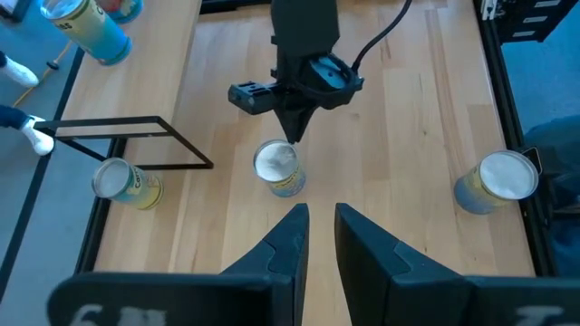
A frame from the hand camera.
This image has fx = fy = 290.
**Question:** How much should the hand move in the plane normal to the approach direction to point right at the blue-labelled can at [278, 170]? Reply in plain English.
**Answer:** The sideways and vertical offset from the gripper's axis to the blue-labelled can at [278, 170] is 3.1 centimetres to the left and 9.4 centimetres down.

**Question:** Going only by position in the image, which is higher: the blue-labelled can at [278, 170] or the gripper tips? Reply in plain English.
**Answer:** The blue-labelled can at [278, 170] is higher in the image.

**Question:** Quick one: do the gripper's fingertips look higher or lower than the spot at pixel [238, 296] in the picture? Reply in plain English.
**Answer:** In the picture, the gripper's fingertips appear higher than the spot at pixel [238, 296].

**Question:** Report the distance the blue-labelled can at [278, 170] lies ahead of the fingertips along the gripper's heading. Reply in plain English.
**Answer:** In the gripper's forward direction, the gap from the tips to the blue-labelled can at [278, 170] measures 29.5 centimetres.

